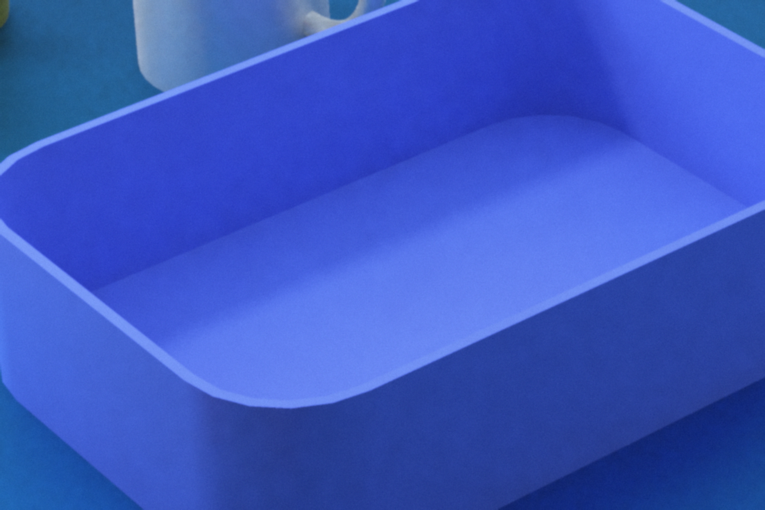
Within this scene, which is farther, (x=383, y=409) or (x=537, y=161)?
(x=537, y=161)

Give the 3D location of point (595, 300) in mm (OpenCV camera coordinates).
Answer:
(67, 14, 1013)

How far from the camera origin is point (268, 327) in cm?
111.5

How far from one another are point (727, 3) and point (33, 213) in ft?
1.12

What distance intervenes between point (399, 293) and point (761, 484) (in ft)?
0.53

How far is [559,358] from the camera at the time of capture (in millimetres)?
1015

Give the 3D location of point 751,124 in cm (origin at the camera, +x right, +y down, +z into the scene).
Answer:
(13.2, -4.7, 115.0)

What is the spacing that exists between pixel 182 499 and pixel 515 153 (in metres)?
0.26

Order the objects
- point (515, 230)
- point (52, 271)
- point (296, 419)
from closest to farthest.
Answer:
point (296, 419), point (52, 271), point (515, 230)

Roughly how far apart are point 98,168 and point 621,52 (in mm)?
211

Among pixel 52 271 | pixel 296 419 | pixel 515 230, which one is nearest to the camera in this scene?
pixel 296 419

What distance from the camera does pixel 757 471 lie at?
3.411ft

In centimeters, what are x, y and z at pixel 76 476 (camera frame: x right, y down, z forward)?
(-10.0, 7.3, 105.0)

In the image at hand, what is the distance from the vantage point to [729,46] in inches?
45.04

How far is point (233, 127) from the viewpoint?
1146 mm

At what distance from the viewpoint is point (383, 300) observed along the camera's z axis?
3.696ft

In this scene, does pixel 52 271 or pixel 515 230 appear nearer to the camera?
pixel 52 271

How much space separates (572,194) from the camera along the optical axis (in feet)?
3.88

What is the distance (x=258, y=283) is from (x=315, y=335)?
0.04 meters

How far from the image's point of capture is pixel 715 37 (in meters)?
1.15

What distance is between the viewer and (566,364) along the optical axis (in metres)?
1.02

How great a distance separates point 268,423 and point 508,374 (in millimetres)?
84

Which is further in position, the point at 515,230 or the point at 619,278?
the point at 515,230
